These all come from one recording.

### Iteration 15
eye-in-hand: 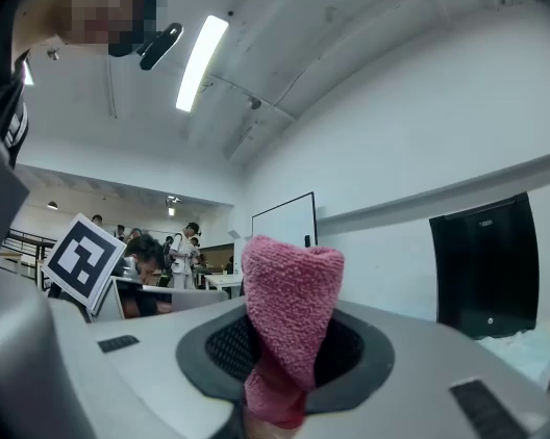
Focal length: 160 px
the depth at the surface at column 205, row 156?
It's about 279 cm away.

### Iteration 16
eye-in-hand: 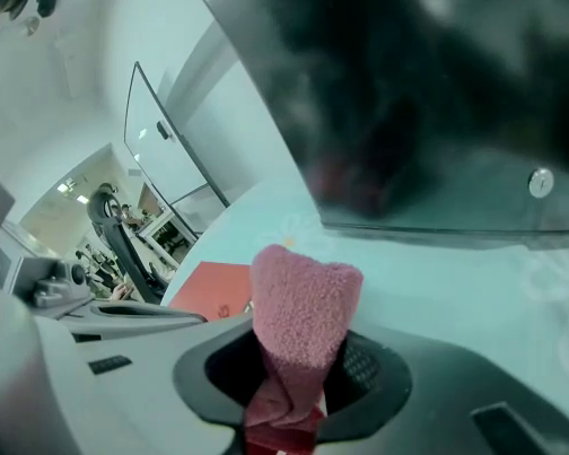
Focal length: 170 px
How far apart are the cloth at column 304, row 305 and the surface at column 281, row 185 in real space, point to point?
Estimated: 47 cm.
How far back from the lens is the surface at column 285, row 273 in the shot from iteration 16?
It's about 7 cm away.
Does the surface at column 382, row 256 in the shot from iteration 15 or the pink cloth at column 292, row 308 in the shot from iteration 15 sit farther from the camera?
Looks like the surface at column 382, row 256 in the shot from iteration 15.
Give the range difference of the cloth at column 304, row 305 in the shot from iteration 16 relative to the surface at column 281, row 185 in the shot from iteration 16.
Just about -44 cm.
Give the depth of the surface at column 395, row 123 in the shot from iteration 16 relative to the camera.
9 cm.
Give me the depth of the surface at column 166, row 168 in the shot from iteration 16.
It's roughly 114 cm from the lens.
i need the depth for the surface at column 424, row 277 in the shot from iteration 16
I'd estimate 12 cm.
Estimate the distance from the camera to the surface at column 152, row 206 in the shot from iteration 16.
About 281 cm.
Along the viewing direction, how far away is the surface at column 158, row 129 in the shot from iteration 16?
About 78 cm from the camera.
